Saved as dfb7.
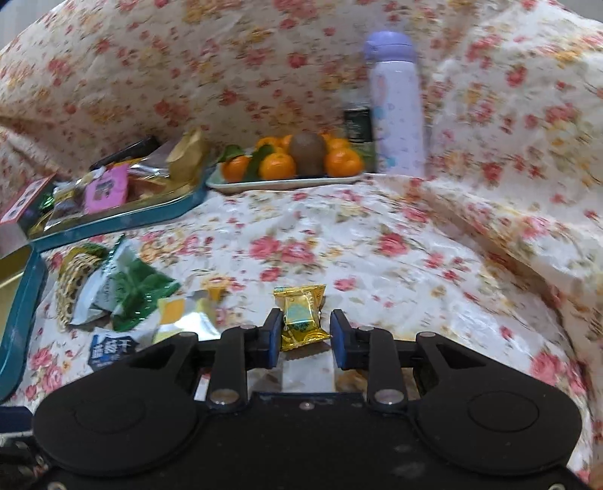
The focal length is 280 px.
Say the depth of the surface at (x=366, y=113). 33 centimetres
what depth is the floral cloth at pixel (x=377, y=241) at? 23 centimetres
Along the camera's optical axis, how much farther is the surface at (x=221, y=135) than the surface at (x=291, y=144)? 8 centimetres
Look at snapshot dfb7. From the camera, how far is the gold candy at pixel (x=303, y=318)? 14 centimetres
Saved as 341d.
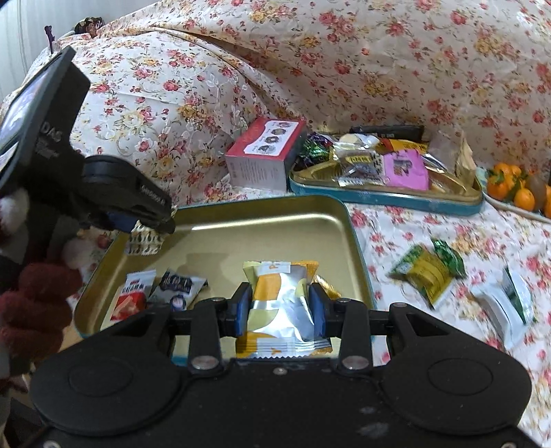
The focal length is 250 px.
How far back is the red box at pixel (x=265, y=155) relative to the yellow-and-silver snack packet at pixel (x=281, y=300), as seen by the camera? 25 centimetres
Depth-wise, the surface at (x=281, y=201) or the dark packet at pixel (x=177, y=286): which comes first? the dark packet at pixel (x=177, y=286)
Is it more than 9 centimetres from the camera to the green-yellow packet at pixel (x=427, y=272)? yes
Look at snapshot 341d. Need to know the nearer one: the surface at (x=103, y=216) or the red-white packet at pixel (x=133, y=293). the surface at (x=103, y=216)
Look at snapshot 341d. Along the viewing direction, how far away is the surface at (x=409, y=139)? 41 centimetres
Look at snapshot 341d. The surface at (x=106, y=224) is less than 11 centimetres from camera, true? no
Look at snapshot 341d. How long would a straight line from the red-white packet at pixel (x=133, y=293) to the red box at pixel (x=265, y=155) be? 26 centimetres
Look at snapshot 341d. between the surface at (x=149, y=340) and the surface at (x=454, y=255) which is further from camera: the surface at (x=454, y=255)
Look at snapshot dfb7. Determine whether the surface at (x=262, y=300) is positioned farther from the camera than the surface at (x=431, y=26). no
